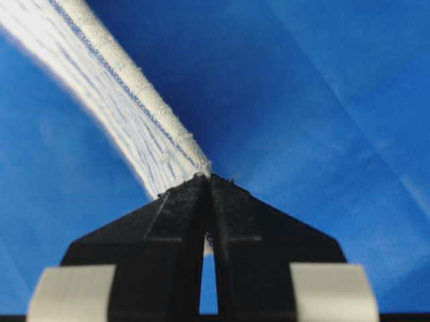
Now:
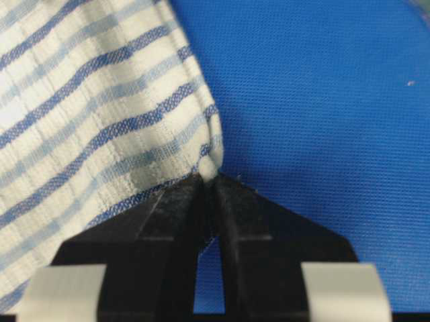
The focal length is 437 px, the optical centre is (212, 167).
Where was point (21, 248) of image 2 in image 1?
out of view
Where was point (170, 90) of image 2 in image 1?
out of view
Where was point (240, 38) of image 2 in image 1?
out of view
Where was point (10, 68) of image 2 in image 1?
out of view
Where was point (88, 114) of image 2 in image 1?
out of view
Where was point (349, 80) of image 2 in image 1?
out of view
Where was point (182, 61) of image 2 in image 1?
out of view
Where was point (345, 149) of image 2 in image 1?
out of view
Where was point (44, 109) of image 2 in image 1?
out of view
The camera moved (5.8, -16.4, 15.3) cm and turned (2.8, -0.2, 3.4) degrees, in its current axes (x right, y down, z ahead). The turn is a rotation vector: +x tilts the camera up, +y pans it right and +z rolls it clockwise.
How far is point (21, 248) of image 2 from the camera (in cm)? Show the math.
In image 1: out of view, so can't triangulate
Depth by eye ≈ 17.3 cm
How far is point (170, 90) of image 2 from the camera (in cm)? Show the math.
In image 1: out of view, so can't triangulate
Depth by eye ≈ 17.8 cm
